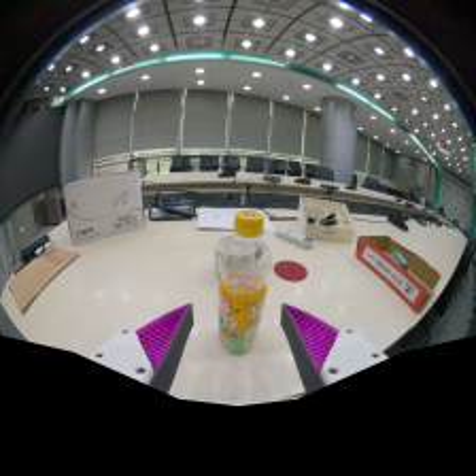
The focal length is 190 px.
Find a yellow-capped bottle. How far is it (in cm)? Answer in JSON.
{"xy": [245, 264], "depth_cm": 18.5}
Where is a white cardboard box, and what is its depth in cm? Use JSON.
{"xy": [105, 205], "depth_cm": 51.9}
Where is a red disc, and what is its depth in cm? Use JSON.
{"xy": [285, 270], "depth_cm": 46.5}
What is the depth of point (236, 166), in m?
5.15
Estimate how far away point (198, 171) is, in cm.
487.9
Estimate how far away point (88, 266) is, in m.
0.40
